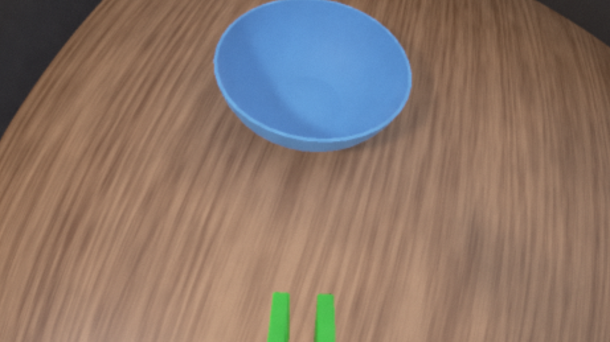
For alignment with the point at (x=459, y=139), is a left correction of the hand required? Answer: no
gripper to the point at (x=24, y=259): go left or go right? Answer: left
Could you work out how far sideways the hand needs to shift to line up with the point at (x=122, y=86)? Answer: 22.0 centimeters to the left
